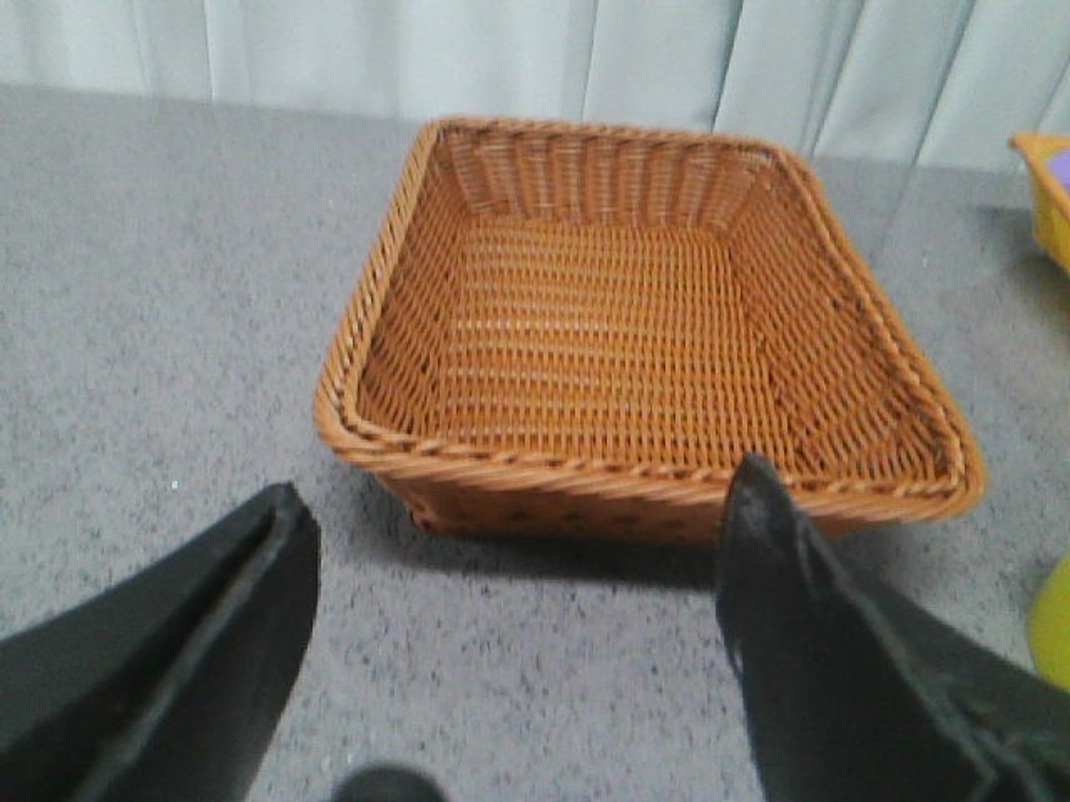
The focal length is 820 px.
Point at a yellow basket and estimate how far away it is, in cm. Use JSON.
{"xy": [1039, 146], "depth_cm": 57.7}
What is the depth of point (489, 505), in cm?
29.9
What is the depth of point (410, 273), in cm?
39.7
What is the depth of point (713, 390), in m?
0.410
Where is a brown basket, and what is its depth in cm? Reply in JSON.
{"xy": [596, 313], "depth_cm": 45.8}
